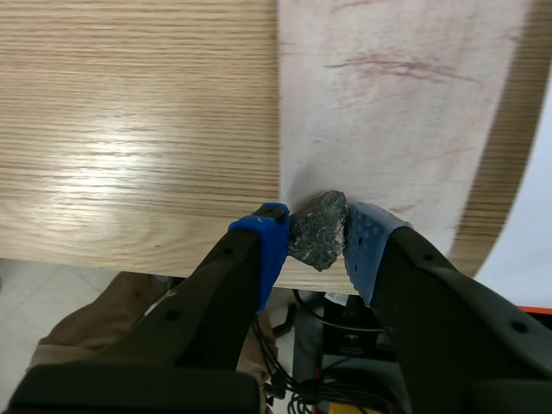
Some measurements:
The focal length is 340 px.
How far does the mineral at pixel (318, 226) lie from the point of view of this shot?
141mm
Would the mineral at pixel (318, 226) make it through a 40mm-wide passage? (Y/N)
Y
